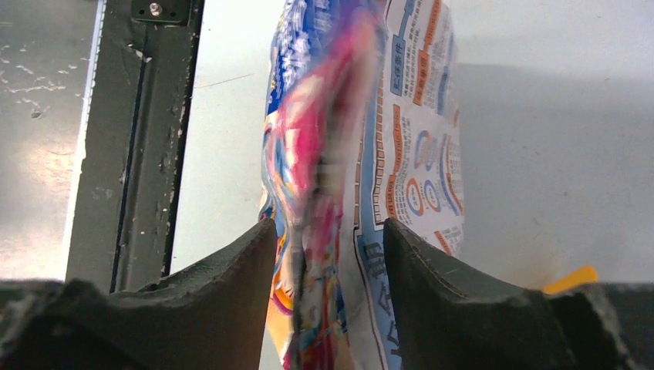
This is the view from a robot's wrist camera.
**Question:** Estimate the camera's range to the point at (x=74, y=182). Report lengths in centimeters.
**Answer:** 40.3 centimeters.

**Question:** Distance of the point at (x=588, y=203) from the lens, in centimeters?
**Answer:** Somewhere near 38.0 centimeters.

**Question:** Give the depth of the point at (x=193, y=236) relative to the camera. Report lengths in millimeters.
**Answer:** The camera is 397 millimeters from the point at (x=193, y=236).

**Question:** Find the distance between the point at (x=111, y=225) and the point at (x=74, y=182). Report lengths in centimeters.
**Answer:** My estimate is 7.2 centimeters.

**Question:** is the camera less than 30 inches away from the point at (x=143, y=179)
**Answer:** yes

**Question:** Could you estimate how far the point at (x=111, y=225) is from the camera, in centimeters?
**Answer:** The point at (x=111, y=225) sits about 39.7 centimeters away.

